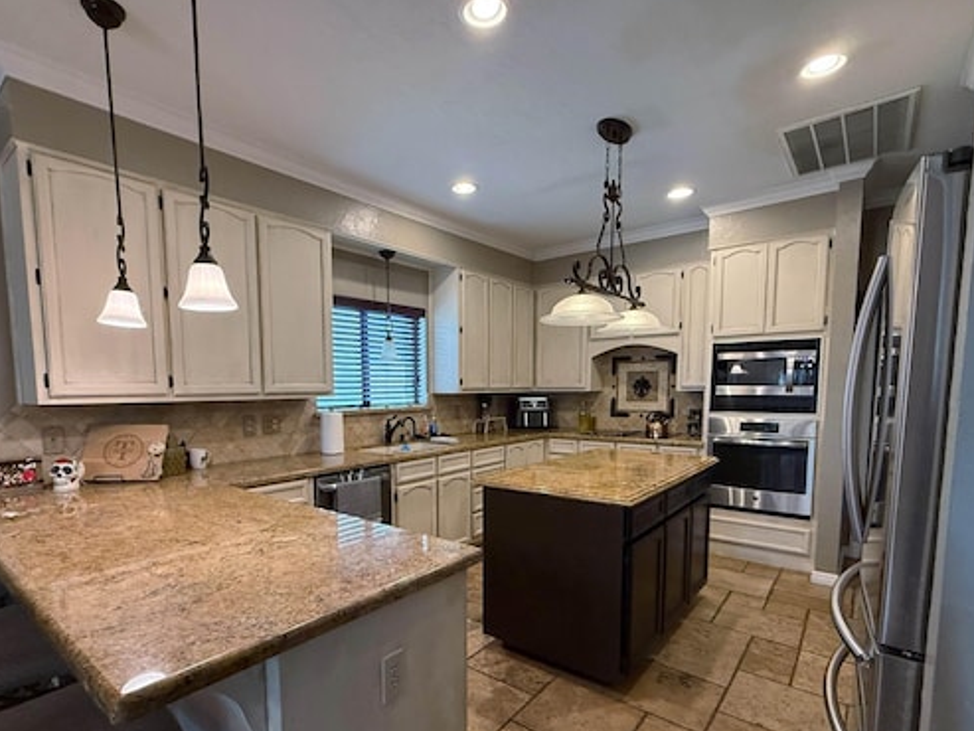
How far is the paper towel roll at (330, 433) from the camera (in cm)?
359.0
